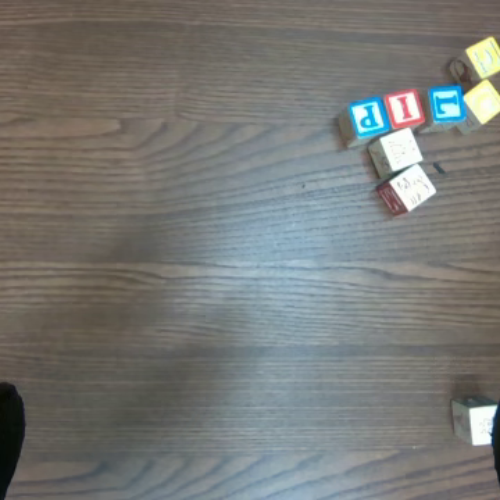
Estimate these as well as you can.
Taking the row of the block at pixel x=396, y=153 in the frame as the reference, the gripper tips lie below it.
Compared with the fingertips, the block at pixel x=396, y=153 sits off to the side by 121 millimetres right.
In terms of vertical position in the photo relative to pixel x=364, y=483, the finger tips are further up.
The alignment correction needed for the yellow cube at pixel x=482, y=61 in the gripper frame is 201 millimetres right and 49 millimetres up.
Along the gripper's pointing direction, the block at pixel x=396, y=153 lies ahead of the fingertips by 304 millimetres.
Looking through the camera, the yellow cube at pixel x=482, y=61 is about 389 millimetres away.
